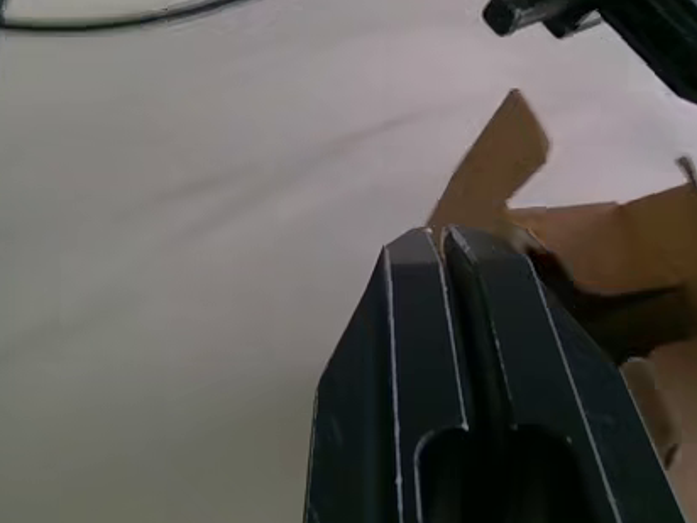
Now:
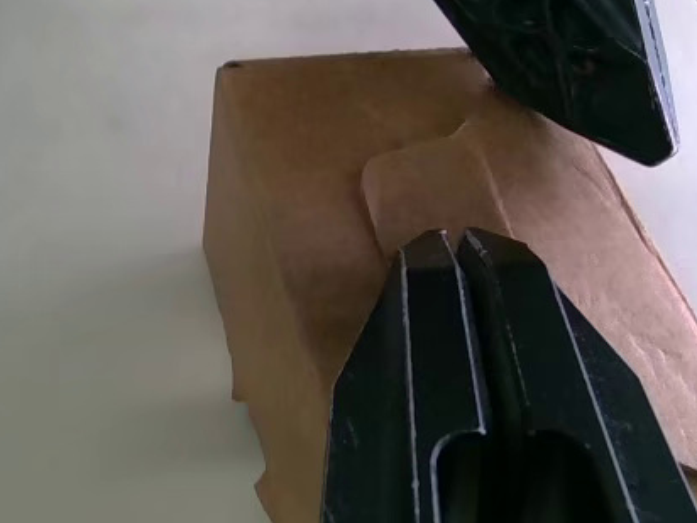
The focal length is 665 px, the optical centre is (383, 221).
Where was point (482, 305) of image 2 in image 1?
on the gripper
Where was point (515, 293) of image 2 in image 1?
on the gripper
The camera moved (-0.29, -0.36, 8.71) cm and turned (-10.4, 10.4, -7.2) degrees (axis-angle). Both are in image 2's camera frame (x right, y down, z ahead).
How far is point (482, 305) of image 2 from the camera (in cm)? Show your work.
Match in image 1: it moves with the camera, so can't triangulate
Depth ≈ 8.0 cm
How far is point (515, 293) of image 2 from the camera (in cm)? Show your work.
Match in image 1: it moves with the camera, so can't triangulate
Depth ≈ 7.8 cm
